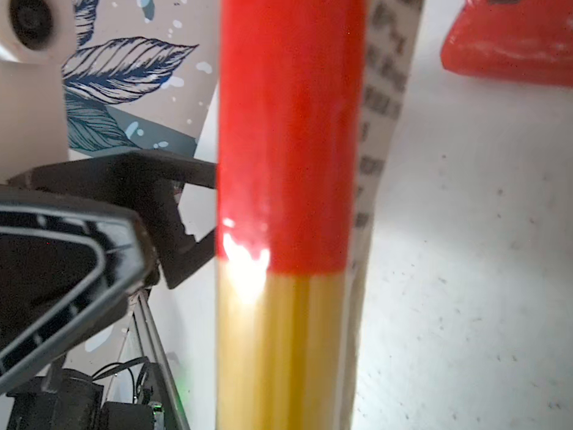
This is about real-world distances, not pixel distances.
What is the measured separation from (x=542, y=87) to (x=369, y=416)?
0.557ft

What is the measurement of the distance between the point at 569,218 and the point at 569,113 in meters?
0.042

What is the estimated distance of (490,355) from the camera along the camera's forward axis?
174 millimetres

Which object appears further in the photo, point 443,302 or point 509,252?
point 443,302

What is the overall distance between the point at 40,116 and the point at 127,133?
533 millimetres

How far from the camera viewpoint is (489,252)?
0.186 meters

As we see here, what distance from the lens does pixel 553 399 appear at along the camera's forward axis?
15.1cm

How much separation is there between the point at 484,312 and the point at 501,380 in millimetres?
26

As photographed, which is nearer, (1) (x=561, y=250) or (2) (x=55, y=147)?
(1) (x=561, y=250)

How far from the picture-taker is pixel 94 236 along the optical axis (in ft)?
0.371

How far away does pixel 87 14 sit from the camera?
0.616m

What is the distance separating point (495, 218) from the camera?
0.188 m

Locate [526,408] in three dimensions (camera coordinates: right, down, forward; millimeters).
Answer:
(88, 67, 158)

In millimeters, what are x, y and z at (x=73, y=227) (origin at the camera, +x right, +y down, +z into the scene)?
(-61, 3, 114)

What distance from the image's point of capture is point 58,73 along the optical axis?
17.4 cm

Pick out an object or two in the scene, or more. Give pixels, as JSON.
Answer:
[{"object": "red spaghetti pack", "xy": [282, 103]}]

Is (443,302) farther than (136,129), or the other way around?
(136,129)

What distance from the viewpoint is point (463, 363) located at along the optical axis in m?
0.183
